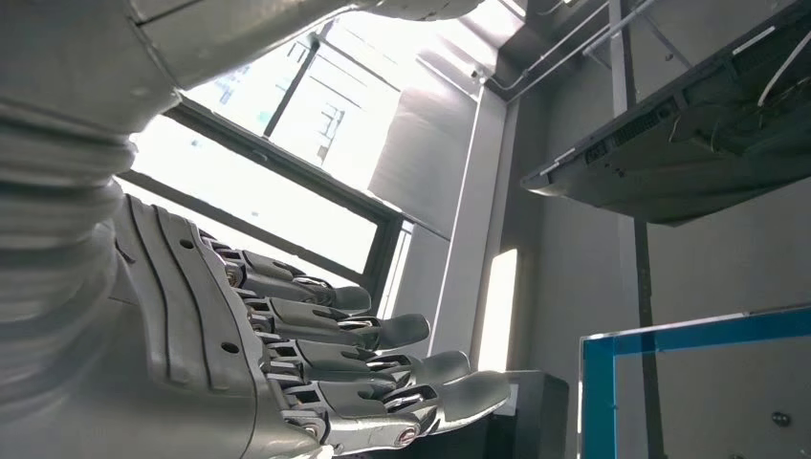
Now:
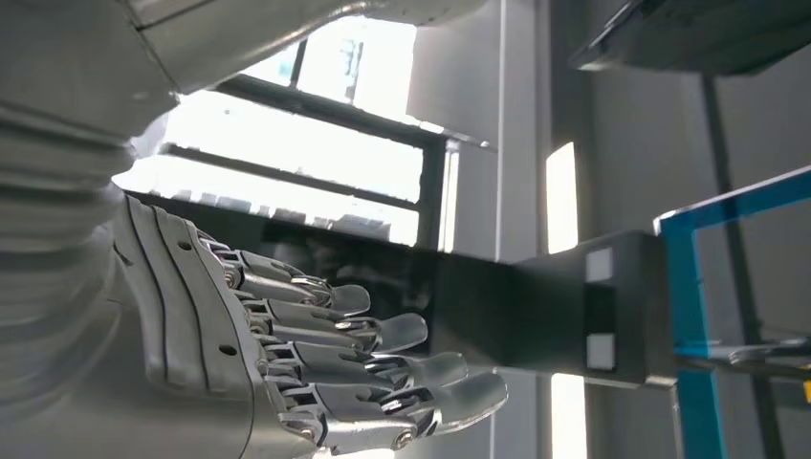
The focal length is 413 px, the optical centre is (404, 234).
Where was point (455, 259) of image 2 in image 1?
hidden
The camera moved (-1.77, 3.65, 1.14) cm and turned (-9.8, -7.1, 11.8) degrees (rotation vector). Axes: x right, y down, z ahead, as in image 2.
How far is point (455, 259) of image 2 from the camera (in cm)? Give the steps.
Same point in image 1: hidden, so can't triangulate
Depth by eye: about 58.9 cm
